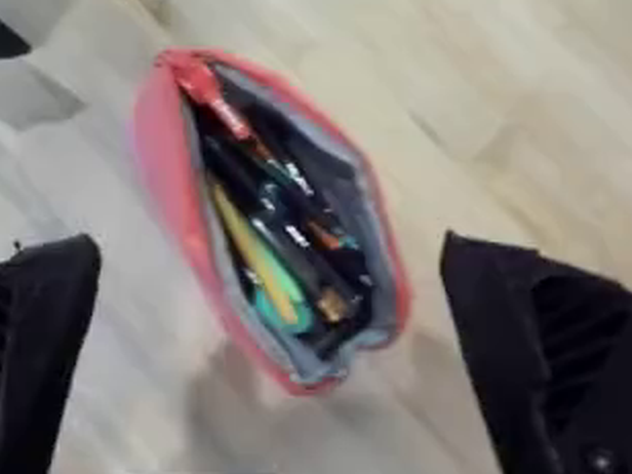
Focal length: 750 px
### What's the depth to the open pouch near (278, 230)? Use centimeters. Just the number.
46.6

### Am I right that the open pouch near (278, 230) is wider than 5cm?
yes

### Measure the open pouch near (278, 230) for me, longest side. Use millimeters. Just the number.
208

